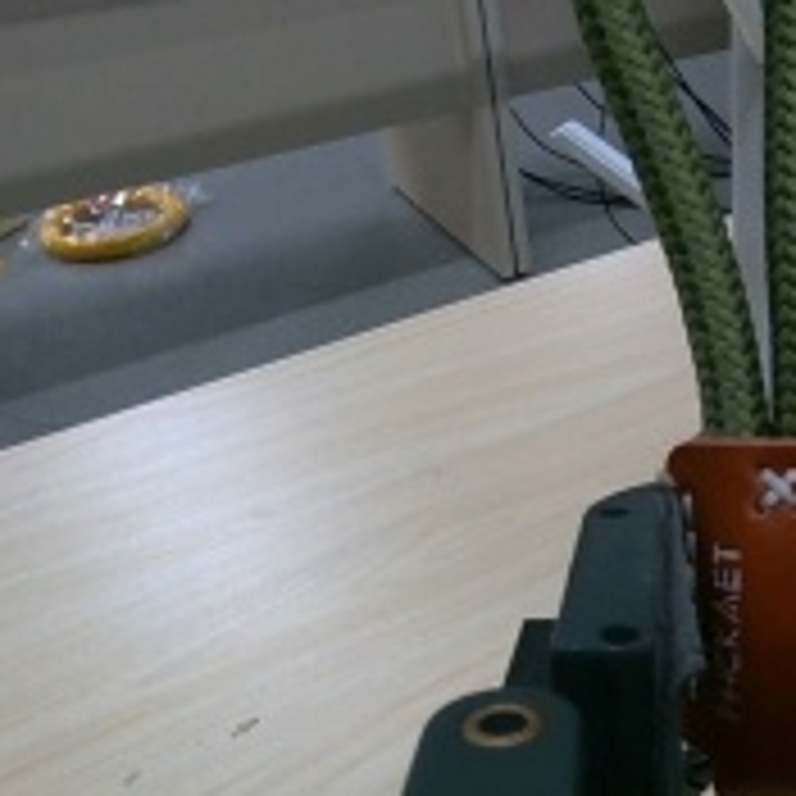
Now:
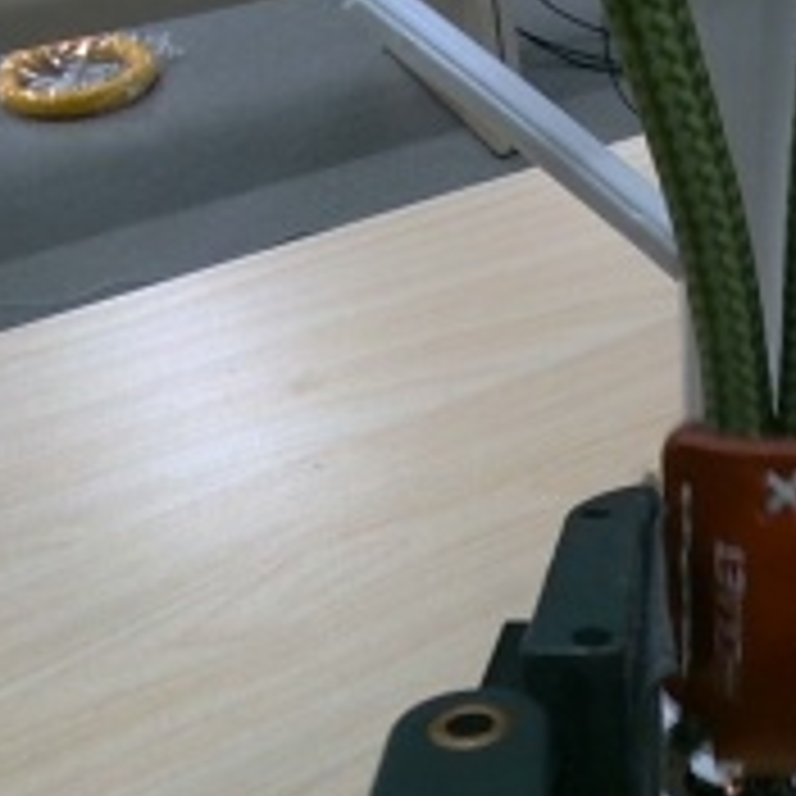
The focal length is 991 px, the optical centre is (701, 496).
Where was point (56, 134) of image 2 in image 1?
[95, 274]
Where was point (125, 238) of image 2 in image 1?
[161, 363]
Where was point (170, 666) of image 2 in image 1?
[355, 599]
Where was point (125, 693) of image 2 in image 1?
[326, 617]
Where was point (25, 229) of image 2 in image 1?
[68, 358]
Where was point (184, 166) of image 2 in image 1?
[213, 297]
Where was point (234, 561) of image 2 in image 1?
[390, 533]
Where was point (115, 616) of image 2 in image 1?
[310, 570]
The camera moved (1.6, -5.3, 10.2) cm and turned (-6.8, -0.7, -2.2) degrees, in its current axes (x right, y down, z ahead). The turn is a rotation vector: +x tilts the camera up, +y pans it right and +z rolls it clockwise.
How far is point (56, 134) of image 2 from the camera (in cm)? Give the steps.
In image 1: (95, 274)
Lens distortion: small
With the camera's turn undone = (95, 274) rotated by (6.8, 0.7, 2.2) degrees = (102, 125)
Parallax in x = 102 - 56 = 46 px
Pixels from centre = 102 - 701 = -599 px
Depth = (focal length · move right - pixels from centre · move ahead) / parallax = (991 · 1.6 - (-599) · 10.2) / 46 = (1585.6 - (-6109.8)) / 46 = 7695.4 / 46 = 167.3 cm
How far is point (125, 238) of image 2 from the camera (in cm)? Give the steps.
In image 1: (161, 363)
Lens distortion: small
With the camera's turn undone = (161, 363) rotated by (6.8, 0.7, 2.2) degrees = (171, 221)
Parallax in x = 171 - 125 = 46 px
Pixels from centre = 171 - 701 = -530 px
Depth = (focal length · move right - pixels from centre · move ahead) / parallax = (991 · 1.6 - (-530) · 10.2) / 46 = (1585.6 - (-5406)) / 46 = 6991.6 / 46 = 152.0 cm
